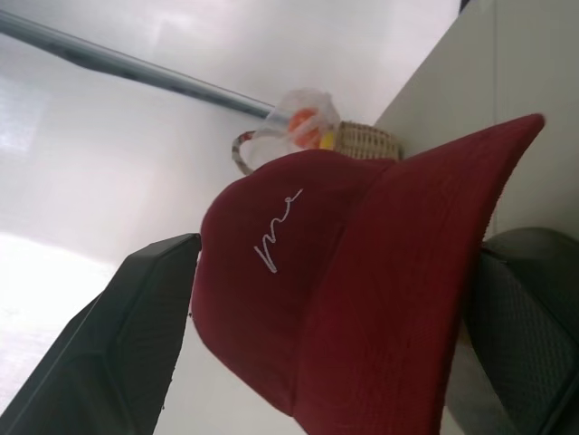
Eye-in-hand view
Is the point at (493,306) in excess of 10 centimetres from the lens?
no

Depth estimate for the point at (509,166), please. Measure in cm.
8.5

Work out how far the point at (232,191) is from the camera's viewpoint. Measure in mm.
179

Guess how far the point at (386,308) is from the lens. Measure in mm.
90

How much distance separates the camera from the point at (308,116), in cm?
56.2

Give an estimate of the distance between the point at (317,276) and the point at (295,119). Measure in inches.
19.0

